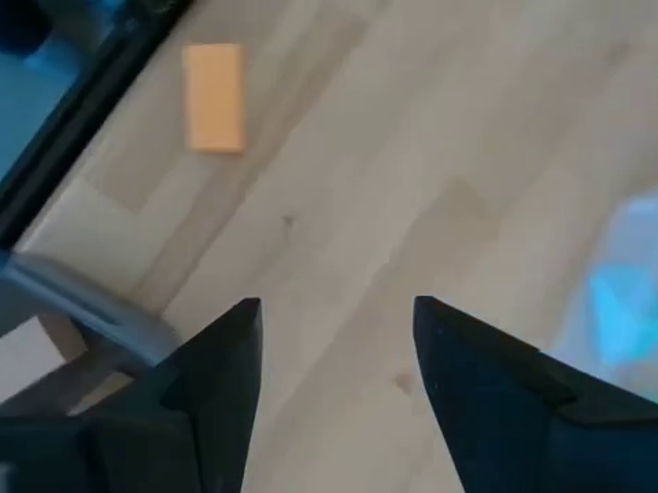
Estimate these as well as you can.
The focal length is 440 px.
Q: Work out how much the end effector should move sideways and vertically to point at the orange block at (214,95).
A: Left: 6.2 cm / up: 4.6 cm.
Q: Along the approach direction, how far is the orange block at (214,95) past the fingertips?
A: About 18.2 cm.
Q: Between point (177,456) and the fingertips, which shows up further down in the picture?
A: Point (177,456).
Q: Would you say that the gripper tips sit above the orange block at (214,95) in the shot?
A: No.
